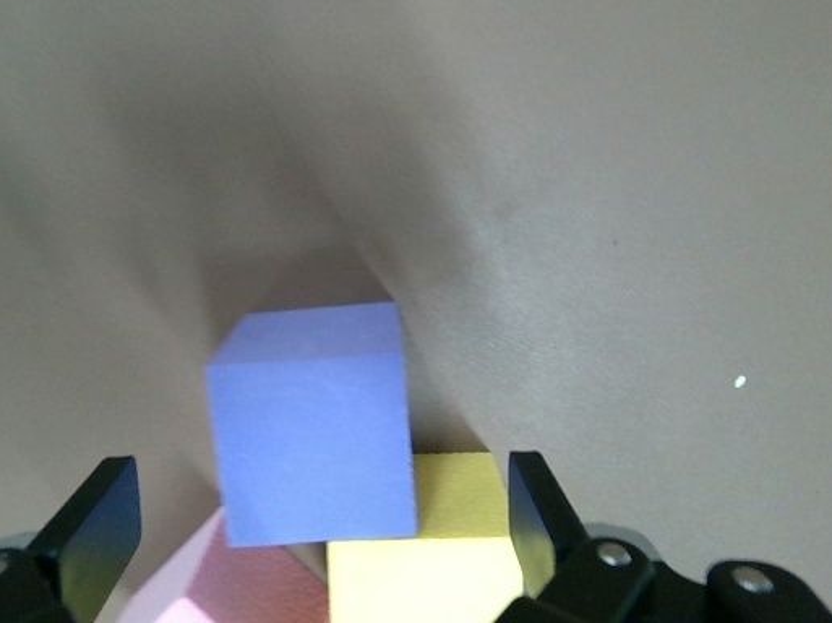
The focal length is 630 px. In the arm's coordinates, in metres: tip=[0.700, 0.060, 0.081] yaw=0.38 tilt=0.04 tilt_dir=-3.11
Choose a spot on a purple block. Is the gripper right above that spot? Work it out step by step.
Purple block: at (313, 446)
Spot straight below the gripper: (330, 432)
Offset right in the image ≈ -0.005 m
Offset up in the image ≈ -0.004 m
Image right, in the arm's axes = (cos(yaw), sin(yaw)) = (cos(0.38), sin(0.38)) = (0.929, 0.371)
Image up, in the arm's axes = (-sin(yaw), cos(yaw)) = (-0.371, 0.929)
Move = offset right * image right + offset up * image up = -0.005 * (0.929, 0.371) + (-0.004) * (-0.371, 0.929) = (-0.003, -0.006) m
Goal = tip + move = (0.700, 0.060) + (-0.003, -0.006) = (0.697, 0.054) m
Distance to move = sqrt((-0.003)^2 + (-0.006)^2) = 0.007 m
Lined up (within 0.02 m)? 0.007 < 0.02, so yes
